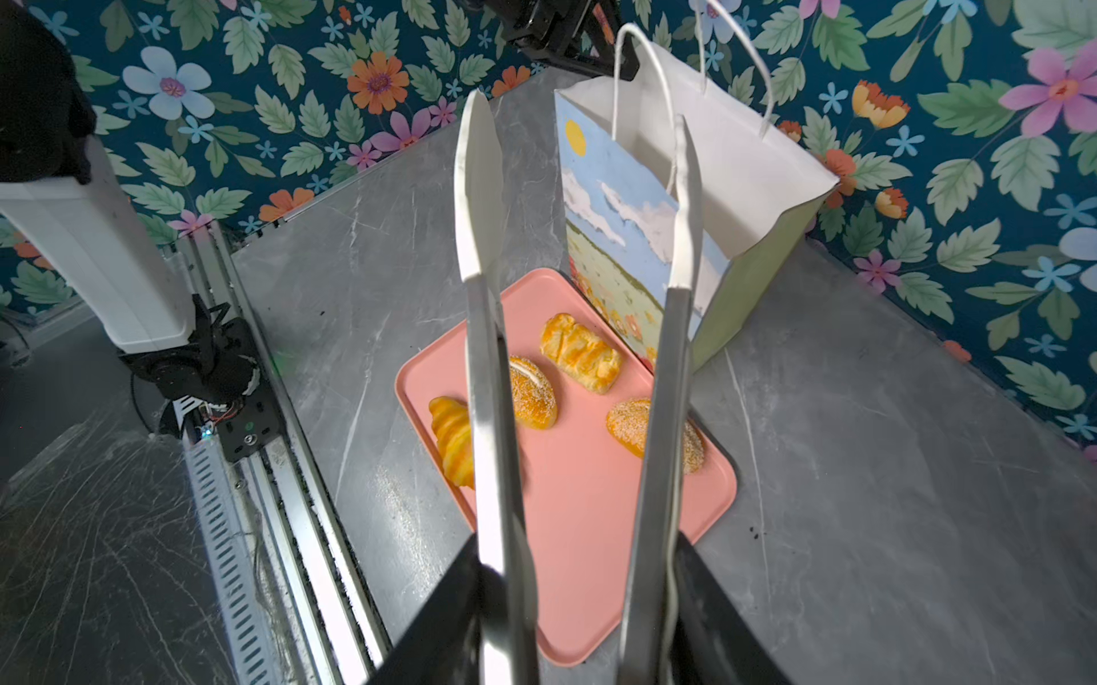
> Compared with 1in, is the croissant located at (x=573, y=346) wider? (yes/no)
yes
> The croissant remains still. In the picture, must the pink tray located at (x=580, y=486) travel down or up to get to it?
up
